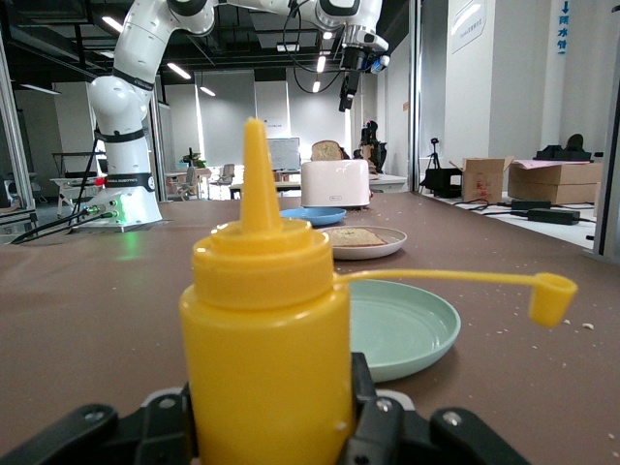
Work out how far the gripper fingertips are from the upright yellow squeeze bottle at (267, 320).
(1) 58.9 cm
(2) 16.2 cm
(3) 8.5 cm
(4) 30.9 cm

(3)

